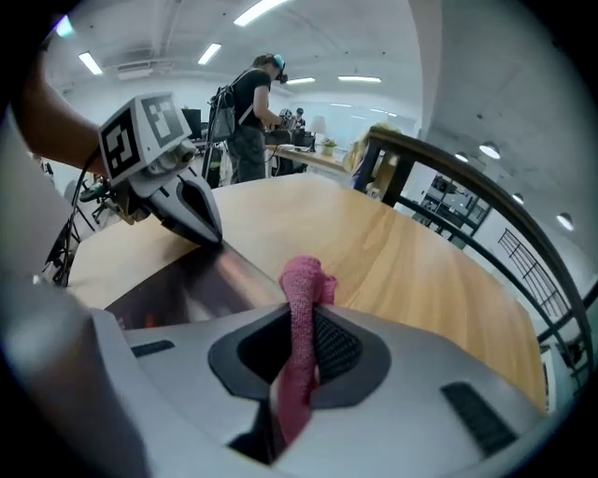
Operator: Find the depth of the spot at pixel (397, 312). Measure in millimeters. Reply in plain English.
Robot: The camera is separated from the spot at pixel (397, 312) by 150 mm.
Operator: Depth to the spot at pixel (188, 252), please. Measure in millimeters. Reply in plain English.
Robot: In this image, the depth of the spot at pixel (188, 252) is roughly 167 mm.
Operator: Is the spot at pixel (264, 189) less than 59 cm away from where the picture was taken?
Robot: yep
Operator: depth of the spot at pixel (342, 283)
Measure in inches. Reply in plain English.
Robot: The spot at pixel (342, 283) lies at roughly 7.0 in from the camera.
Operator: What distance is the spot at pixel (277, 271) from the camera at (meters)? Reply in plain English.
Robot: In camera coordinates, the spot at pixel (277, 271) has a depth of 0.175 m.
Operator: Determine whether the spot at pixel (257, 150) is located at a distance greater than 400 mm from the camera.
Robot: yep
